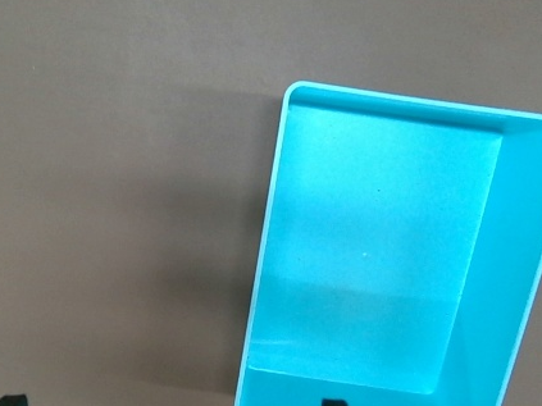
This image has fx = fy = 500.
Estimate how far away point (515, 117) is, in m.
0.404
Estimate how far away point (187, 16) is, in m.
0.481
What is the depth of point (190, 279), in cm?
54.1
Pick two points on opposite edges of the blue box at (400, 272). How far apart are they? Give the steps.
Real size ~ 25.5 cm
Opposite edges: (261, 250), (535, 294)
Size in the image = sqrt((535 - 261)**2 + (294 - 250)**2) = 278 px
